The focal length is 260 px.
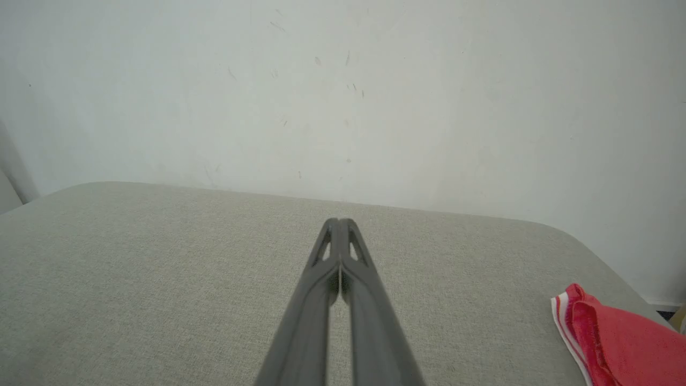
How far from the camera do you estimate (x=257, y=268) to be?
0.32m

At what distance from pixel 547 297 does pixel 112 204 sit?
68.7 centimetres

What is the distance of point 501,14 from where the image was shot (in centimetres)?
46.1

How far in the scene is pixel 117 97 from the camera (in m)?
0.67

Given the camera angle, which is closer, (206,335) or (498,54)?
(206,335)

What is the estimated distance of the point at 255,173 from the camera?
700 millimetres

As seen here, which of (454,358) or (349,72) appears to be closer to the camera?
(454,358)

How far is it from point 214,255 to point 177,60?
50.9 cm

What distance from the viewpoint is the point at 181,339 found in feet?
0.79

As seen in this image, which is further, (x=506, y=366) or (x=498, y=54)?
(x=498, y=54)

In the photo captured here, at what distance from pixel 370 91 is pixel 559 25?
35.5cm

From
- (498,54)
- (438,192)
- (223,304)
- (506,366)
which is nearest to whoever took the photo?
(506,366)

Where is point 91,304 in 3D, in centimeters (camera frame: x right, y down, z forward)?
(-26.1, 11.8, 26.5)

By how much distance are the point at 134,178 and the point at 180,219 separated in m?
0.53

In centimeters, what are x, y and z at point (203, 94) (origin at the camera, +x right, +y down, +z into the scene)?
(-32.6, -23.2, 62.3)

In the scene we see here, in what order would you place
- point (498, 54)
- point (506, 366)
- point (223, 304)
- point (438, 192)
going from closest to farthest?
point (506, 366)
point (223, 304)
point (498, 54)
point (438, 192)

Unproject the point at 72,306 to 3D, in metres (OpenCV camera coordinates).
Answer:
(-0.280, 0.120, 0.262)

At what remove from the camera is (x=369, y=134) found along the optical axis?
1.966 feet

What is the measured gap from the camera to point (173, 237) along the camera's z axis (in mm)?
373

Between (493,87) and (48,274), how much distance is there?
74.9cm

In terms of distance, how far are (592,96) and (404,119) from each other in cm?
35.8

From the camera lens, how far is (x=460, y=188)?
0.62 meters

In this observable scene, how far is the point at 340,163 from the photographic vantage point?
643 mm
